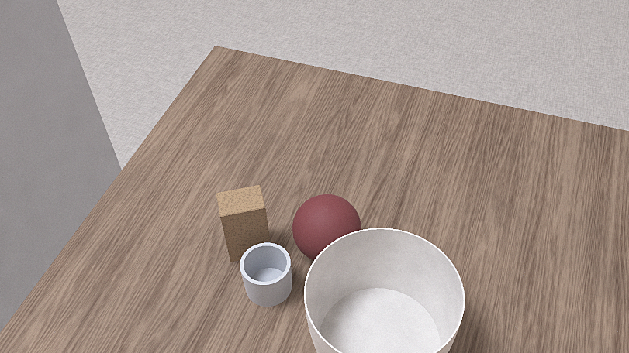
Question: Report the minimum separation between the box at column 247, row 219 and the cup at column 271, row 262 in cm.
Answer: 1.4 centimetres

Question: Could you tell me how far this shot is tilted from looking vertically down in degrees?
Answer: 42 deg

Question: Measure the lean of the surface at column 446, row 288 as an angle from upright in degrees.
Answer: 5 deg

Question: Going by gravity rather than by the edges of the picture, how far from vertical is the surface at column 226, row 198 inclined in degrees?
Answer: 90 deg

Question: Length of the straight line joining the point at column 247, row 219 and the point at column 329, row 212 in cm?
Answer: 7.6 centimetres

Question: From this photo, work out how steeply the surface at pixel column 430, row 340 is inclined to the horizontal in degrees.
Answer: 0 deg

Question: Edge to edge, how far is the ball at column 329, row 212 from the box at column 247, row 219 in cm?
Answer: 2.3 centimetres

